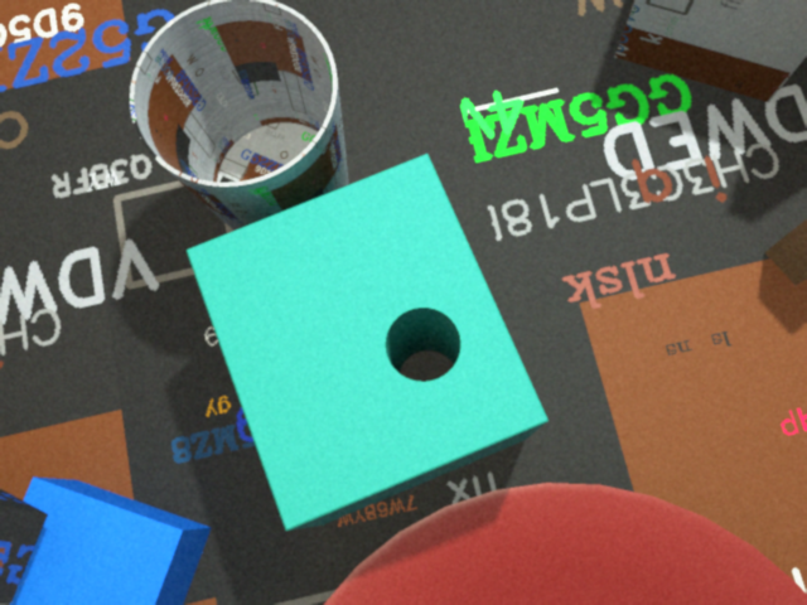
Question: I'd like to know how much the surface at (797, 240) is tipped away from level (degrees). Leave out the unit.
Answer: 90

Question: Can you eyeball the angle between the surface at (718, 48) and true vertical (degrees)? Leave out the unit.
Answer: 0

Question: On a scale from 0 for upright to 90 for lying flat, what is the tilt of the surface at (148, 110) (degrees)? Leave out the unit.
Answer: 4

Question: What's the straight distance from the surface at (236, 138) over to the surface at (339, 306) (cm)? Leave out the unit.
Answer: 11.6

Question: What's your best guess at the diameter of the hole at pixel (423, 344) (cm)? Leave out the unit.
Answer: 2.2

